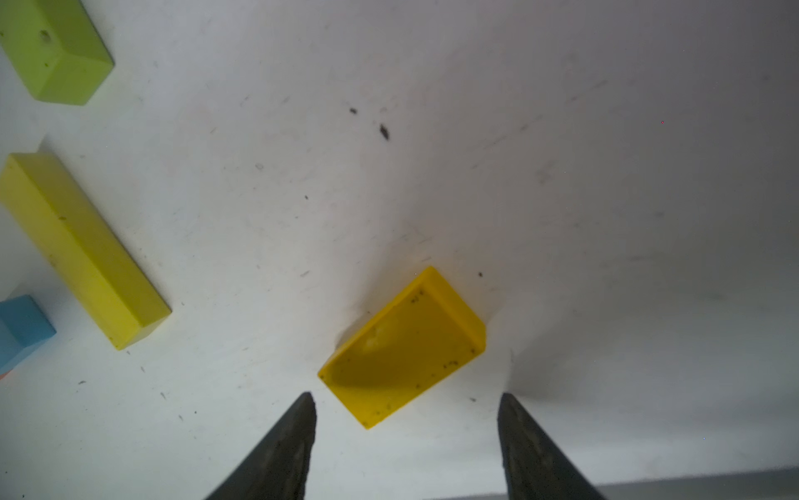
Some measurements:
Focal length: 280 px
### distance from camera to the short yellow block at (405, 346)?
9.1 centimeters.

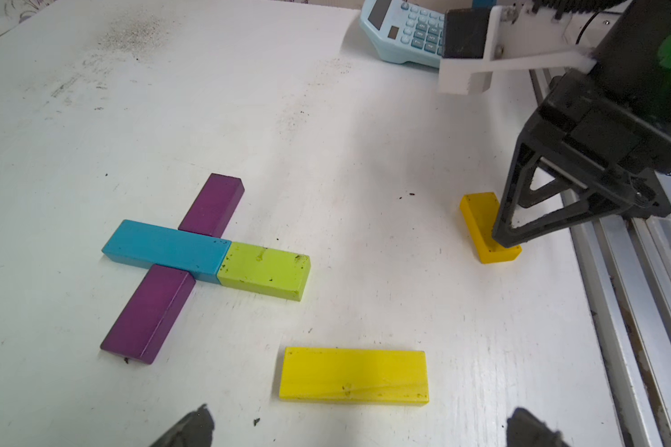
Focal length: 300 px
### distance from camera to the long yellow block at (352, 375)?
18.7 centimeters.

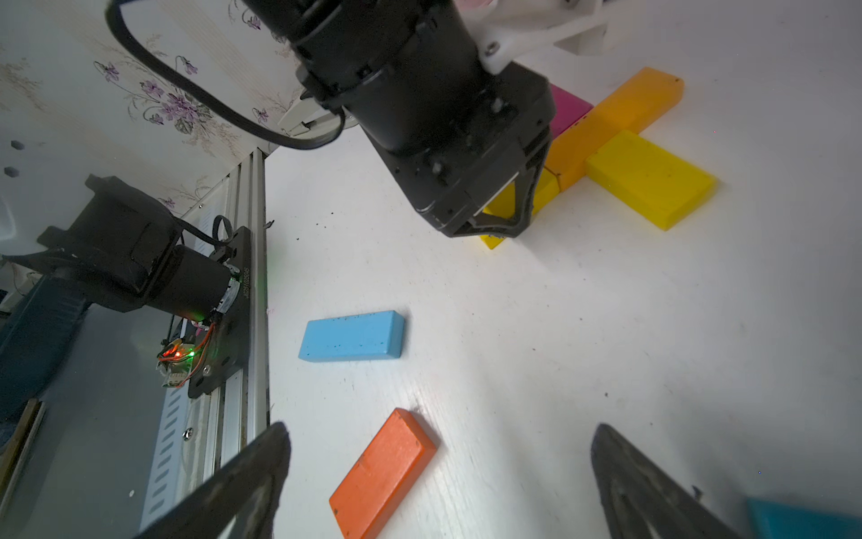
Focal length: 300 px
### distance from camera to the loose orange block at (385, 470)?
16.4 centimeters.

